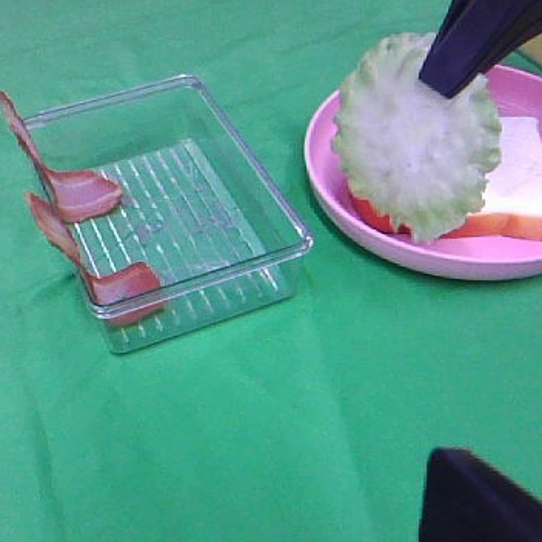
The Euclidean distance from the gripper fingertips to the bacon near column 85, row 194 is 432mm.
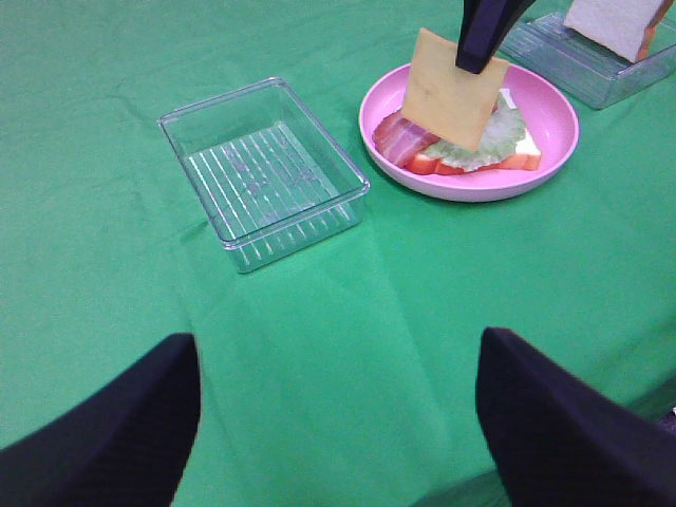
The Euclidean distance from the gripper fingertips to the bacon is 406mm.
